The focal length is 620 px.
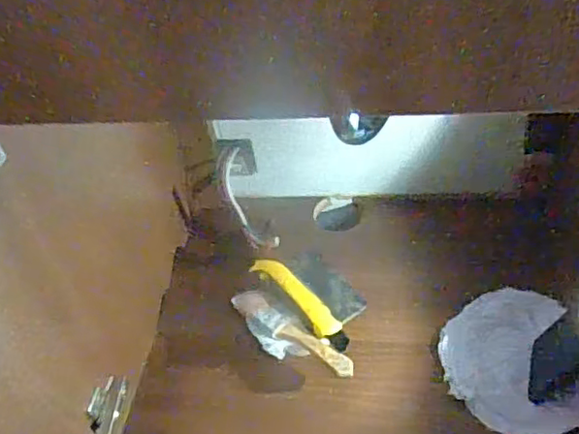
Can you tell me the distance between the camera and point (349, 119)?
0.57 metres

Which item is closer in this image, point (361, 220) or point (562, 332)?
point (562, 332)

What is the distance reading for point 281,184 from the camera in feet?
2.91

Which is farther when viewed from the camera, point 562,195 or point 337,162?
point 337,162

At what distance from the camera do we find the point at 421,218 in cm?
79.9

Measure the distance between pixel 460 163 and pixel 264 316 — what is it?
1.014 feet

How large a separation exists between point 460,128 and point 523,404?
0.33 m

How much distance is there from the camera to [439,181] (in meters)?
0.79

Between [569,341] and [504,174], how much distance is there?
0.21m

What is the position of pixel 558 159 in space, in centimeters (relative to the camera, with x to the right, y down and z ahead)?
(28.8, -6.2, 65.6)

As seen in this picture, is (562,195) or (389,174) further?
(389,174)

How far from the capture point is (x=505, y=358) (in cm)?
66.9

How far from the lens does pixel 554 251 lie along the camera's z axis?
651 mm

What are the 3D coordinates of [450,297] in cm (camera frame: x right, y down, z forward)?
(19.6, 9.9, 74.5)

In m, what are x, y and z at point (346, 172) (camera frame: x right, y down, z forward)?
(0.081, -0.062, 0.868)

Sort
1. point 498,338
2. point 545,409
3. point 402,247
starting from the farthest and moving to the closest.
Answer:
1. point 402,247
2. point 498,338
3. point 545,409

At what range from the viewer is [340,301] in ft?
2.43

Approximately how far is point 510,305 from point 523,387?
0.306 ft

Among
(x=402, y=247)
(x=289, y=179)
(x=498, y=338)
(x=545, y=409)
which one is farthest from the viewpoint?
(x=289, y=179)

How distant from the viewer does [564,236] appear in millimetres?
638

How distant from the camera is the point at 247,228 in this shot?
2.816 ft

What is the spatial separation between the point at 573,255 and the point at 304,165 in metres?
0.39

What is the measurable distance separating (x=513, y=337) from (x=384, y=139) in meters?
0.31
